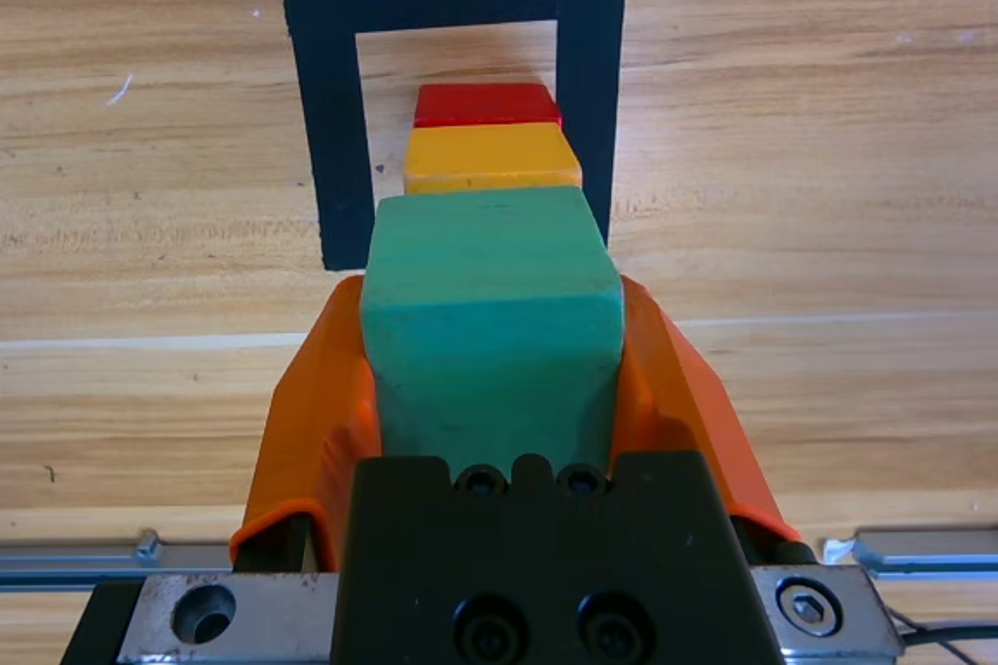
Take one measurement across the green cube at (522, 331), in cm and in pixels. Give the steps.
Real span ≈ 4.4 cm
Edges: (364, 339), (624, 326)
Span in the image = √((624 - 364)² + (339 - 326)²) = 260 px
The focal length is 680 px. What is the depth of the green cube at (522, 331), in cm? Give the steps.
Depth = focal length × real span / span in the image = 680 × 4.4 / 260 = 11.5 cm
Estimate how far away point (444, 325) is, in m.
0.114
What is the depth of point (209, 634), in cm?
8.0
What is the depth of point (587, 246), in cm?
12.2
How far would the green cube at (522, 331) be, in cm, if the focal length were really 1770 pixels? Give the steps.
Depth = focal length × real span / span in the image = 1770 × 4.4 / 260 = 30.0 cm
